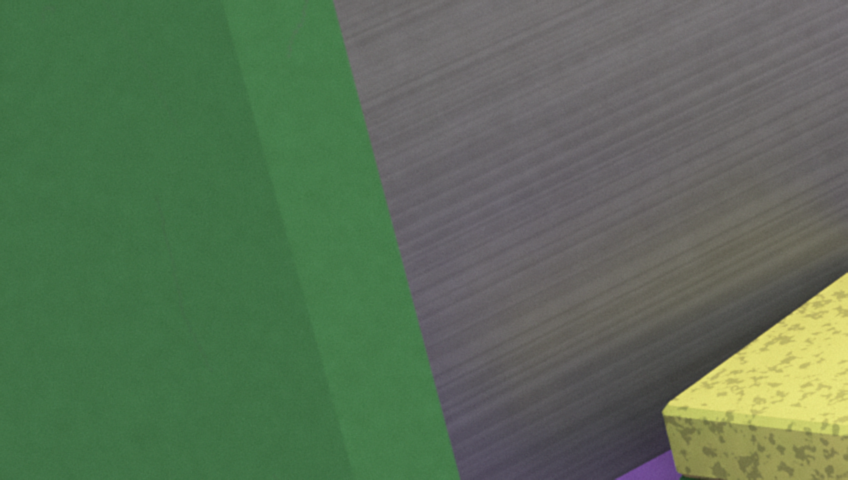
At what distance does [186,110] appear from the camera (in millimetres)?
481

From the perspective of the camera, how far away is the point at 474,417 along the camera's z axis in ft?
2.88

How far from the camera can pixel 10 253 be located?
525 mm

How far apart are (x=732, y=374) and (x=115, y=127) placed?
16.33 inches

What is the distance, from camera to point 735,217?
3.011ft

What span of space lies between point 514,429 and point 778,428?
0.246 ft

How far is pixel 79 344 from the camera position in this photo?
1.715 ft

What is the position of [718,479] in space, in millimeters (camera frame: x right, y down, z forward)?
(77, 62, 874)

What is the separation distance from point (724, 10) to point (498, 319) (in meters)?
0.11

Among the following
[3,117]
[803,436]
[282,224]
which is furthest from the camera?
[803,436]

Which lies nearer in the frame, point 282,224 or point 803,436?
point 282,224

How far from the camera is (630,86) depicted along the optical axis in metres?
0.89

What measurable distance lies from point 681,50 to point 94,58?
1.397 feet

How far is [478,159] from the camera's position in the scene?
34.13 inches

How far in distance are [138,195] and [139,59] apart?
0.02 meters

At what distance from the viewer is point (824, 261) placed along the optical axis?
0.94 m

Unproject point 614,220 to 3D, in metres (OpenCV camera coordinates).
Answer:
(0.051, -0.005, 0.895)

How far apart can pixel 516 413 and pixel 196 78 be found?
0.42 m

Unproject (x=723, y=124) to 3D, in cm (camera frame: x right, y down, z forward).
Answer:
(8.1, -3.1, 91.1)

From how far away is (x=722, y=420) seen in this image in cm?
86.3

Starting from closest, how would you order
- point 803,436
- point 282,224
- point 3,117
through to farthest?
point 282,224, point 3,117, point 803,436

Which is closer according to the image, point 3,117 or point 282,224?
point 282,224

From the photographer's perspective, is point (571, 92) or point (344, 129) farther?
point (571, 92)
